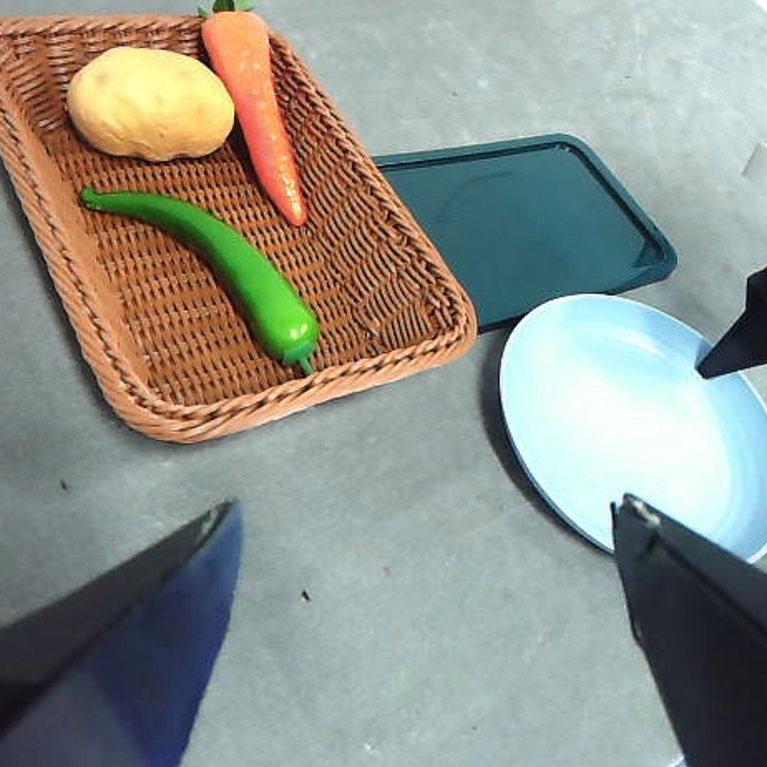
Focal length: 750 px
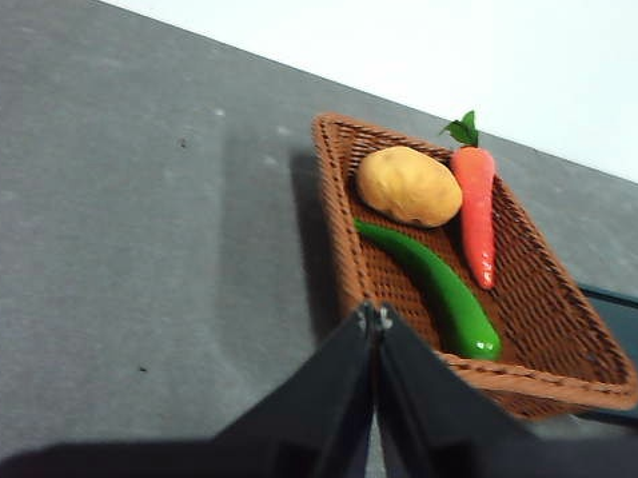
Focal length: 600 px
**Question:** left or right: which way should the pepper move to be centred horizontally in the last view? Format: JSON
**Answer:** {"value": "left"}

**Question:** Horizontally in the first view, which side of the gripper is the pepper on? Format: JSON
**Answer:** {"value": "left"}

